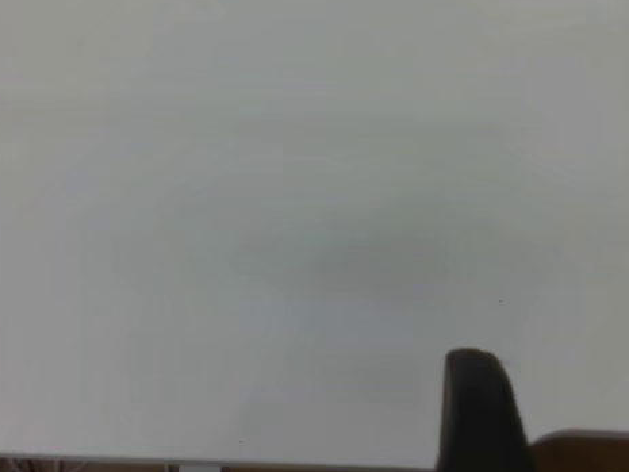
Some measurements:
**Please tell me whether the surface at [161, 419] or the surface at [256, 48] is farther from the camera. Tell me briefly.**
The surface at [256, 48].

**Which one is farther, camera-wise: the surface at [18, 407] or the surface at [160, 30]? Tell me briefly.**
The surface at [160, 30], by depth.

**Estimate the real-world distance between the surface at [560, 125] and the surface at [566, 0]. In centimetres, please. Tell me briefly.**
approx 10 cm

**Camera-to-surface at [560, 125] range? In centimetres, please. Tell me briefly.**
Roughly 53 cm from the viewpoint.

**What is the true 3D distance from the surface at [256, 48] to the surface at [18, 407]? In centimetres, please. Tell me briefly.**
Around 27 cm.

